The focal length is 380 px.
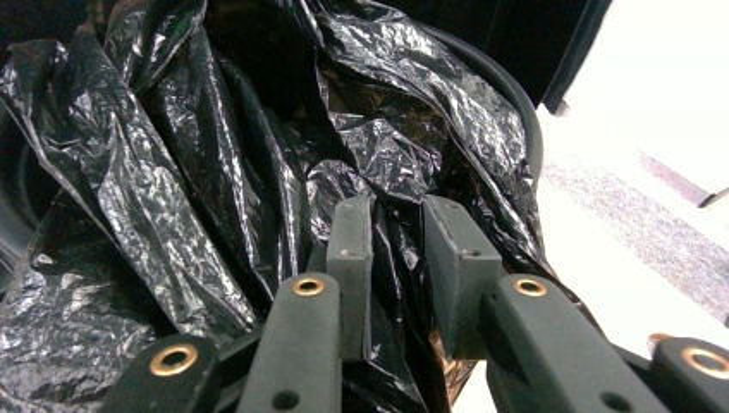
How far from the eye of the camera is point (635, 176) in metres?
1.602

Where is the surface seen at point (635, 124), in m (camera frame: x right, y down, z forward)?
(1.262, -0.377, 1.723)

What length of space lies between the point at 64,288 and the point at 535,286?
111mm

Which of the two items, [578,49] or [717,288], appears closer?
[717,288]

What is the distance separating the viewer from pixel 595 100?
183.5cm

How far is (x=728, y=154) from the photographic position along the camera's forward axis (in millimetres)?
1507

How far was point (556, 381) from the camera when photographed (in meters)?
0.049

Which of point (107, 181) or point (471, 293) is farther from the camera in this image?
point (107, 181)

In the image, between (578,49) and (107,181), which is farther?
(578,49)

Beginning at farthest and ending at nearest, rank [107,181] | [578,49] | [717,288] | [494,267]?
[578,49], [717,288], [107,181], [494,267]

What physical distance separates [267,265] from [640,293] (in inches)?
19.23

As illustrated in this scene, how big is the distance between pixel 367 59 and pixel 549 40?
143.9 centimetres

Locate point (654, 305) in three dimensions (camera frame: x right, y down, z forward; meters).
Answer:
(0.332, 0.114, 0.423)

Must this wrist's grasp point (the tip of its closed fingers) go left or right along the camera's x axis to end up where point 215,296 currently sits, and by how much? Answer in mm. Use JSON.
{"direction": "left", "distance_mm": 46}

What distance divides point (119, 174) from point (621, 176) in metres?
1.905

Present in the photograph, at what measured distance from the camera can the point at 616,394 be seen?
4.6cm

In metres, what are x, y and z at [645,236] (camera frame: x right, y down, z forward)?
(1.037, 0.113, 1.365)

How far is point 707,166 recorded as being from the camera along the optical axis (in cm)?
156.4

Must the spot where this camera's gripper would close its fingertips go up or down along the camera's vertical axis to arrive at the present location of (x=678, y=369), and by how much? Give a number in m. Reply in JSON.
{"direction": "down", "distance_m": 0.017}

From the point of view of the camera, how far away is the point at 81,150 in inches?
4.38

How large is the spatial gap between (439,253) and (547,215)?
0.486 m

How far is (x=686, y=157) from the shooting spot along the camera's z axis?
1.607 meters

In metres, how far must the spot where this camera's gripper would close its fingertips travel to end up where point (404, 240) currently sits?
0.007

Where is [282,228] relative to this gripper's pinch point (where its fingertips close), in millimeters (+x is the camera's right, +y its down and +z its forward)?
(-33, 0, 1)

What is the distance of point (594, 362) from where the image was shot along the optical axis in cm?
5.1

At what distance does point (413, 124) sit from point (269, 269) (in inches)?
3.29

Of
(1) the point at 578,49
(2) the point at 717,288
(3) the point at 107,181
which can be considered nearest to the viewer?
(3) the point at 107,181
